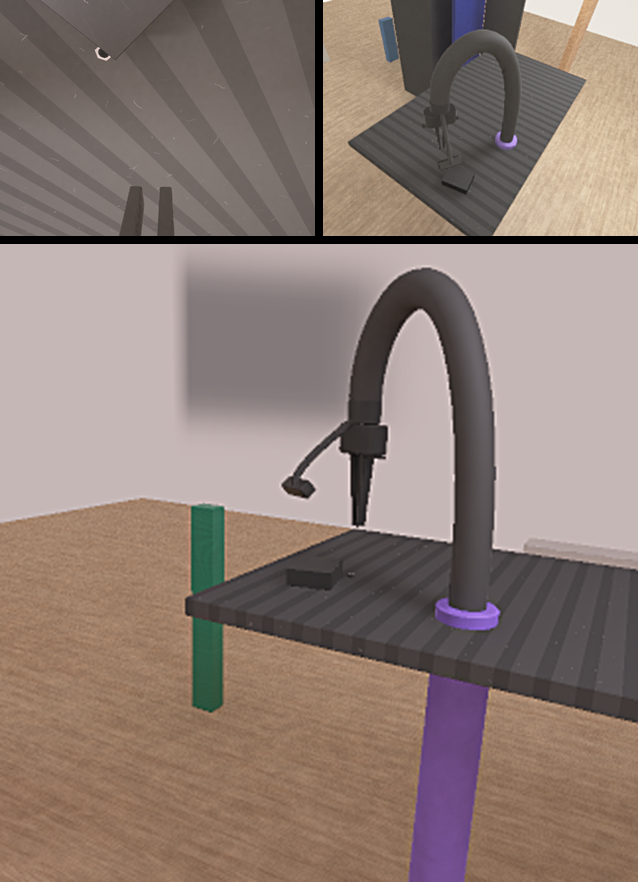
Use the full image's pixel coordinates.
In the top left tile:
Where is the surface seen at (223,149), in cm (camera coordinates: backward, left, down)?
(-22.1, -5.9, 2.8)

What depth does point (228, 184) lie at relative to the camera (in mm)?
260

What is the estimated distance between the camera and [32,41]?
16.1 centimetres

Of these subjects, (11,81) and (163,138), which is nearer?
(11,81)

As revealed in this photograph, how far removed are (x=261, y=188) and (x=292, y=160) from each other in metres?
0.053

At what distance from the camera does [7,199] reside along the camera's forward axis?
0.311 metres

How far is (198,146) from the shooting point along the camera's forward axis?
8.68 inches

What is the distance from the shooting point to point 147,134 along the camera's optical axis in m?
0.214

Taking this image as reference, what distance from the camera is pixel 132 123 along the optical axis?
0.677ft

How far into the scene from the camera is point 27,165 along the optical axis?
0.257 m

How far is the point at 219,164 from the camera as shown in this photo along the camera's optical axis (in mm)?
236

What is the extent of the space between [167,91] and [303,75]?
9.3 cm

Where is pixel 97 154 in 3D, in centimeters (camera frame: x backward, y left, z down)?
(-23.7, 5.6, 3.4)

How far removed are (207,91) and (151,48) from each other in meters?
0.051

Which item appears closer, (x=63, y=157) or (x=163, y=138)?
(x=163, y=138)

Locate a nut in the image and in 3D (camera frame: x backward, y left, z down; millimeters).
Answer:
(101, 54), at (-161, 35, -40)

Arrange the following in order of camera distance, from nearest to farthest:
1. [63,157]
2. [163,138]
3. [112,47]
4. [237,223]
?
[112,47], [163,138], [63,157], [237,223]

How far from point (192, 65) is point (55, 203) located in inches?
9.84
